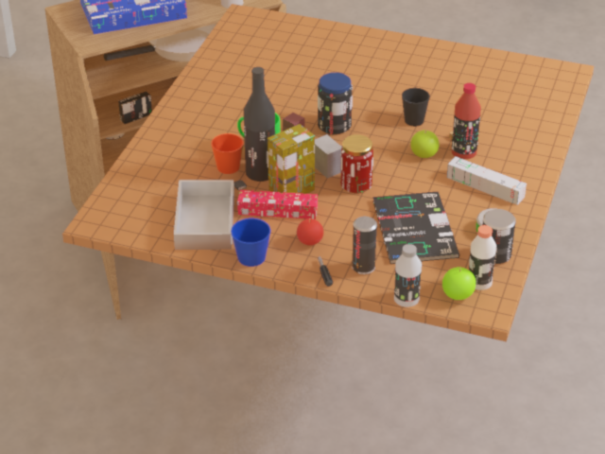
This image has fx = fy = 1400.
In camera coordinates, the bottle near x=258, y=128 has a depth of 11.0ft.
The box near x=486, y=181 lies at roughly 11.1ft from the camera.
The scene depth at the point at x=503, y=440 is 12.9ft.
Between the point at x=180, y=215 and the point at x=124, y=442, the object deeper in the scene is the point at x=124, y=442.
The estimated depth of the can near x=364, y=245 from the camera is 10.2ft.
The range from the camera to the jar near x=356, y=164 is 11.0ft.
The scene depth at the point at x=337, y=109 is 11.6ft.
